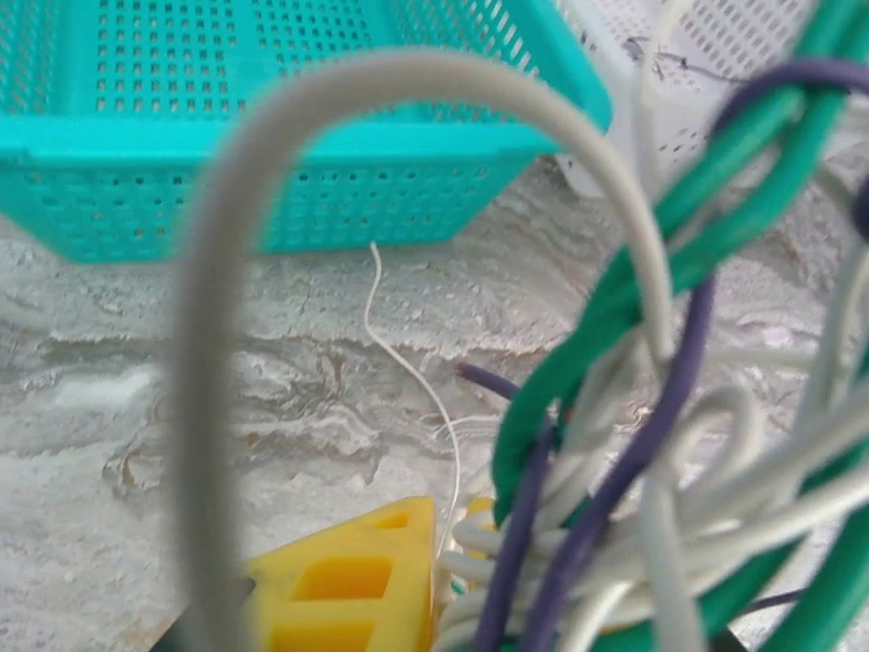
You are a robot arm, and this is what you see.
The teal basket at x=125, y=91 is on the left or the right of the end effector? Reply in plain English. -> Left, I think.
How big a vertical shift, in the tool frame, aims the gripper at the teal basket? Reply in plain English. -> Shift 6.3 centimeters up to line up.
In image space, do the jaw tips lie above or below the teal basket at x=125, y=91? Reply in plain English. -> The jaw tips appear below the teal basket at x=125, y=91 in the image.
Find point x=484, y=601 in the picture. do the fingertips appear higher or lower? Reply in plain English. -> In the picture, the fingertips appear higher than point x=484, y=601.
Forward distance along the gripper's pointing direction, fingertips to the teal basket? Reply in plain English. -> That'd be 24.7 centimeters.
